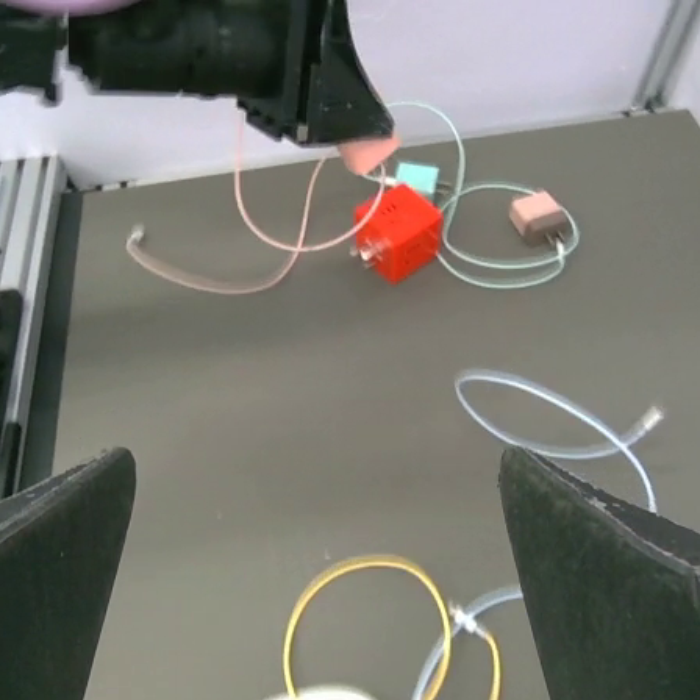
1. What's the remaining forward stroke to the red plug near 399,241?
Around 14.4 inches to go.
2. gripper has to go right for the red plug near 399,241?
yes
